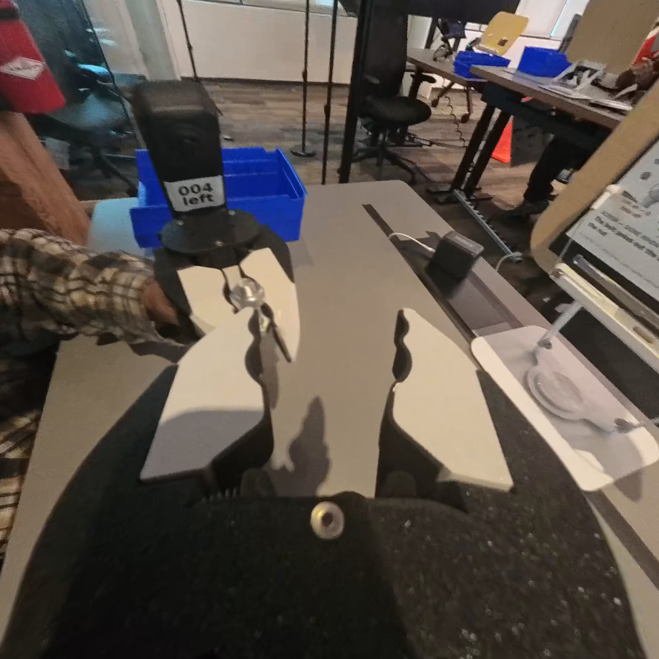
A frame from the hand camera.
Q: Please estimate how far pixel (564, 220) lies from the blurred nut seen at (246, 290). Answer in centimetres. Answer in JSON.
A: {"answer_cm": 38.1}
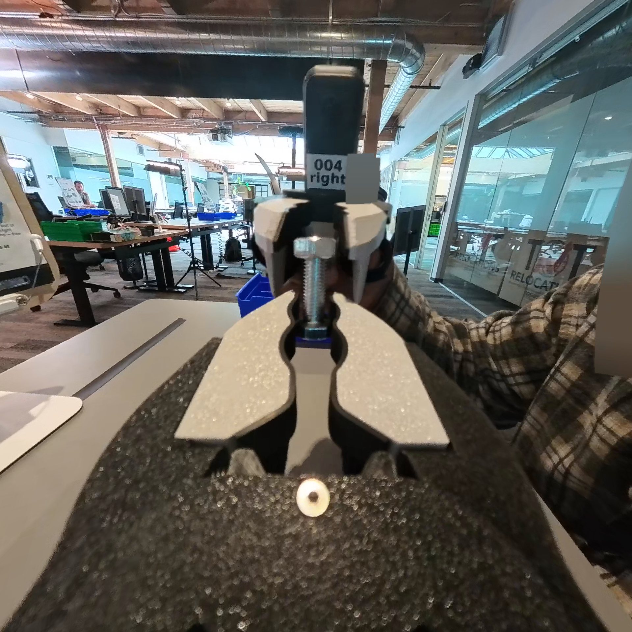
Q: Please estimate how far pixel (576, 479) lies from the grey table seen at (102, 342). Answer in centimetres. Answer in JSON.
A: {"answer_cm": 75.3}
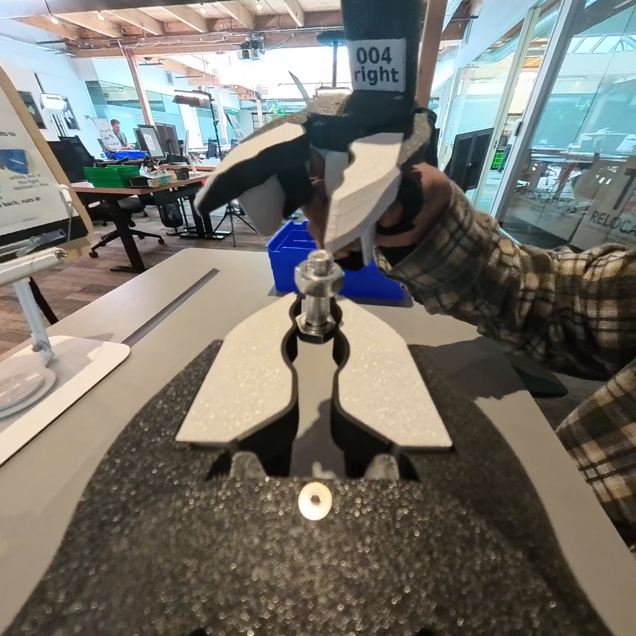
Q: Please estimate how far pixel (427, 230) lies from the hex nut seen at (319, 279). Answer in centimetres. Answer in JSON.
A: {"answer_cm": 17.3}
